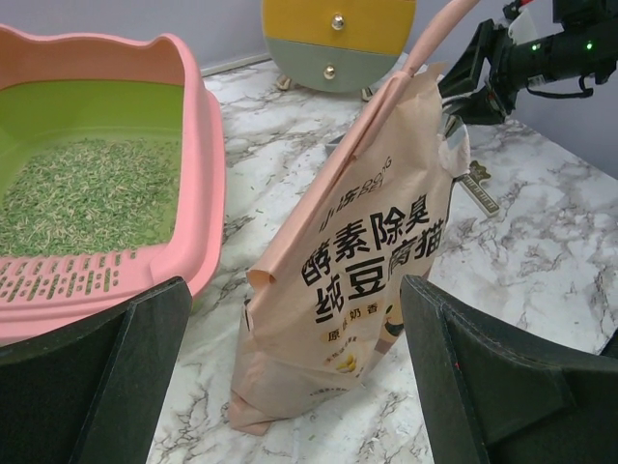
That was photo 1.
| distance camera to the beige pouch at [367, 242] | 23 cm |
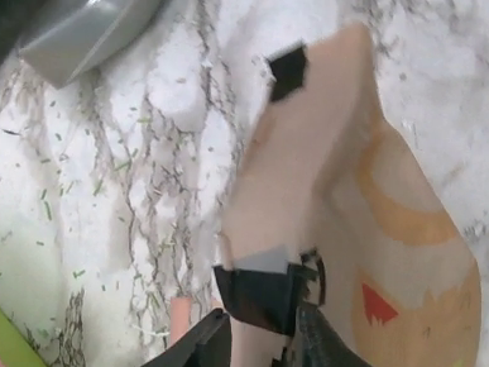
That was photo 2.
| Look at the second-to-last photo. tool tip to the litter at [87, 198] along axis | 24 cm |
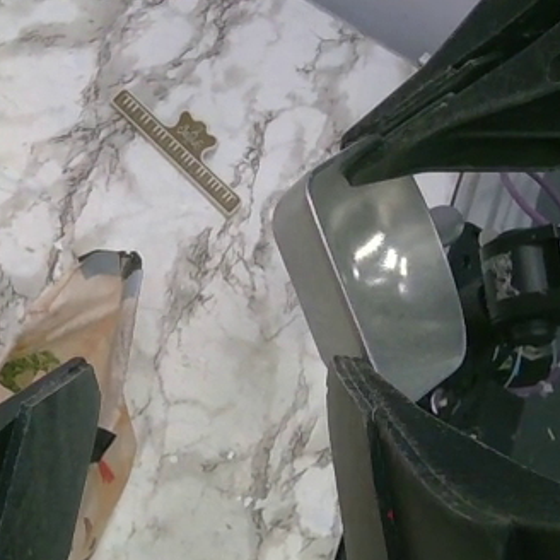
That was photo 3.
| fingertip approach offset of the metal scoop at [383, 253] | 8 cm |
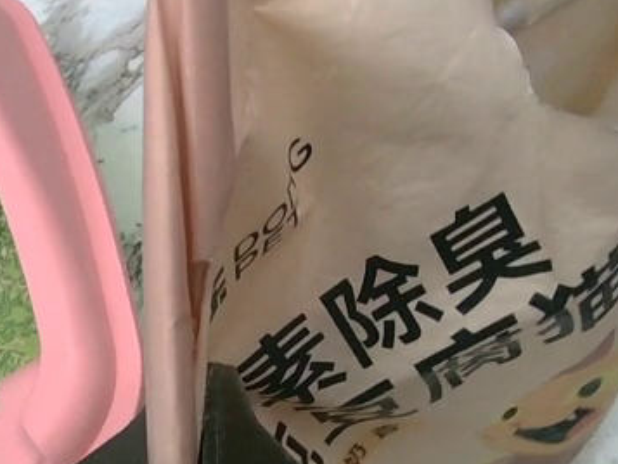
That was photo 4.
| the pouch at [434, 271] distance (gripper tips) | 6 cm |
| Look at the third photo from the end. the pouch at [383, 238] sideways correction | 4 cm right |
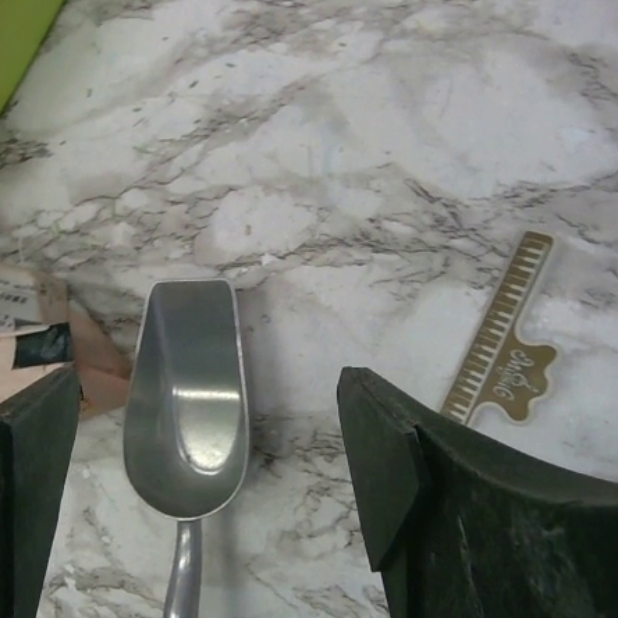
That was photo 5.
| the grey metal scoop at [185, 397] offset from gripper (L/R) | 2 cm left |
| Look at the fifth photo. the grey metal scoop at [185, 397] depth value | 36 cm |
